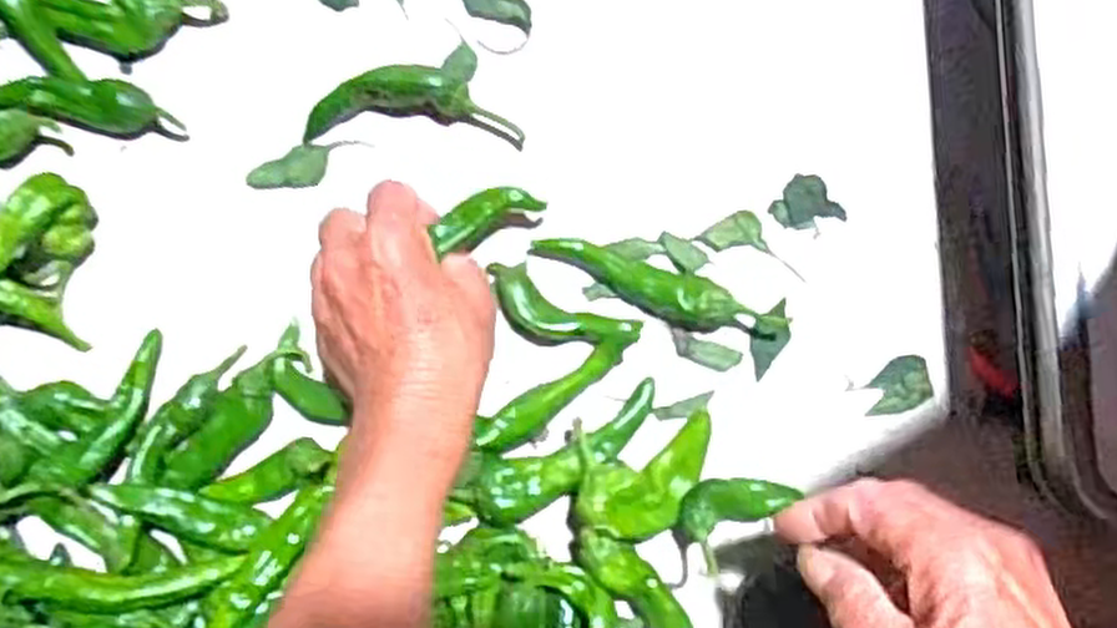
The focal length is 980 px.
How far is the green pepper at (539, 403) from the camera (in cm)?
48.4
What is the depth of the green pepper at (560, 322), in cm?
49.0
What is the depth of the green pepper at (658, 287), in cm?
48.8
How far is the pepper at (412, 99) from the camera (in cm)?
50.3
